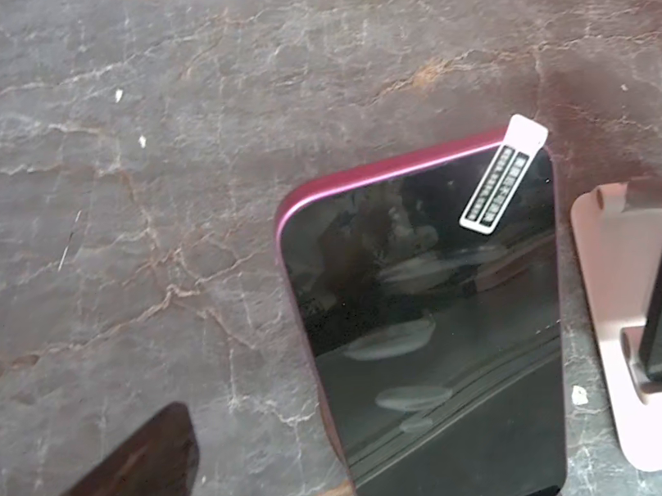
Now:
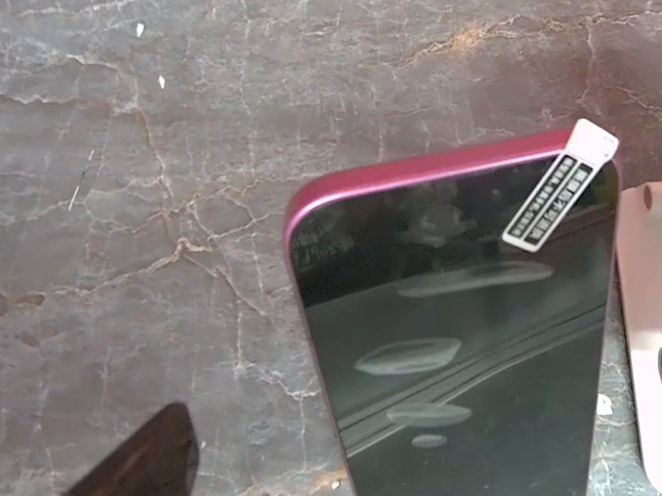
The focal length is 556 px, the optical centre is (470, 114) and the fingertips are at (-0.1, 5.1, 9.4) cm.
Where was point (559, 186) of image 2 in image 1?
[502, 173]
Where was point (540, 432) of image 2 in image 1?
[519, 424]
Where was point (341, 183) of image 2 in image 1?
[319, 185]
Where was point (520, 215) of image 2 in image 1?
[473, 202]
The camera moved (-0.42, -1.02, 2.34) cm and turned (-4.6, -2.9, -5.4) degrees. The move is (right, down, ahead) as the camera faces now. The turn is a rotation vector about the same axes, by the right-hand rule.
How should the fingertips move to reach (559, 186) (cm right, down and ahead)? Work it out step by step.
Same point in image 1: (502, 173)
Lens distortion: small
Without the rotation = (502, 173) rotated by (4.6, 2.9, 5.4) degrees = (526, 132)
Shift in y = 132 - 186 = -54 px
Pixels from centre = 132 - 114 = 18 px
Depth = (focal length * move down - pixels from centre * move ahead) / shift = (556 * (-1.02) - 18 * 2.34) / (-54) = (-567.12 - 42.12) / (-54) = -609.24 / (-54) = 11.3 cm
Right of the camera = (x - centre x) * depth / focal length = (559 - 470) * 11.3 / 556 = 1.8 cm
Down from the camera = (y - centre y) * depth / focal length = (186 - 114) * 11.3 / 556 = 1.5 cm
Offset = (right, down, depth) - fingertips = (1.8, 1.5, 11.3) - (-0.1, 5.1, 9.4) = (1.9, -3.6, 1.9) cm
Between the fingers? no
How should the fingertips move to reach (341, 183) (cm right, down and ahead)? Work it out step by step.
Same point in image 1: (319, 185)
Lens distortion: small
Without the rotation = (319, 185) rotated by (4.6, 2.9, 5.4) degrees = (346, 127)
Shift in y = 127 - 183 = -56 px
Pixels from centre = 127 - 114 = 13 px
Depth = (focal length * move down - pixels from centre * move ahead) / shift = (556 * (-1.02) - 13 * 2.34) / (-56) = (-567.12 - 30.42) / (-56) = -597.54 / (-56) = 10.7 cm
Right of the camera = (x - centre x) * depth / focal length = (341 - 470) * 10.7 / 556 = -2.5 cm
Down from the camera = (y - centre y) * depth / focal length = (183 - 114) * 10.7 / 556 = 1.3 cm
Offset = (right, down, depth) - fingertips = (-2.5, 1.3, 10.7) - (-0.1, 5.1, 9.4) = (-2.4, -3.8, 1.3) cm
Between the fingers? no
